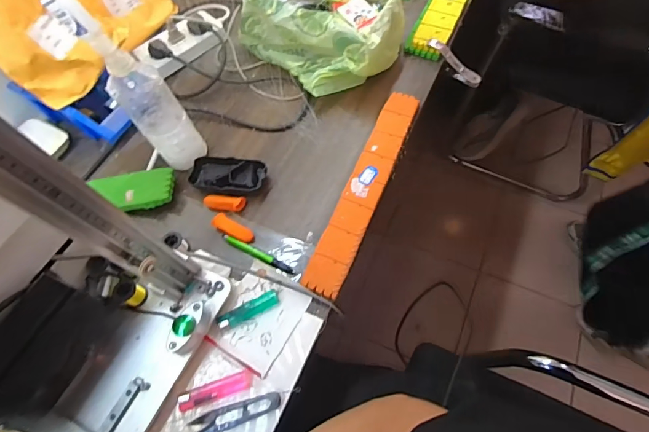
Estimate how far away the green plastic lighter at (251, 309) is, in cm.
52.1
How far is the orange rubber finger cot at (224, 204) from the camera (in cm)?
60.1
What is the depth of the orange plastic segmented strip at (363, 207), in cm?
60.4
